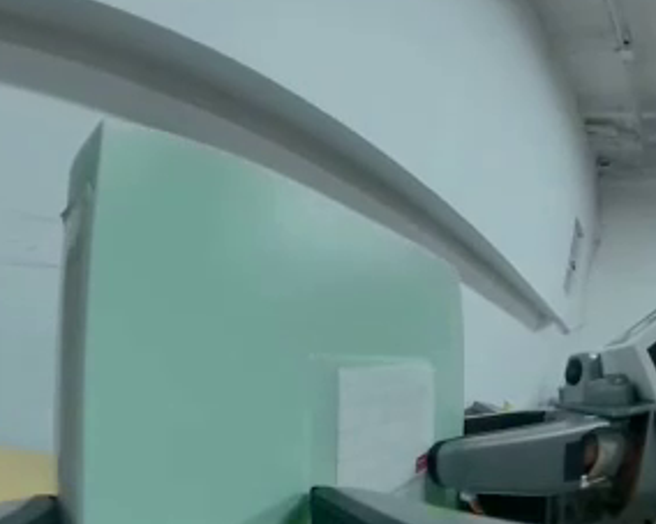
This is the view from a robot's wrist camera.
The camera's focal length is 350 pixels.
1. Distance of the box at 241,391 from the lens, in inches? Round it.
approx. 3 inches
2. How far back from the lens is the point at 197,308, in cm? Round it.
approx. 8 centimetres
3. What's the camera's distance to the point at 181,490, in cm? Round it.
approx. 6 centimetres
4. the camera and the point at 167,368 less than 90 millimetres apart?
yes
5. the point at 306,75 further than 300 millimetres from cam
yes
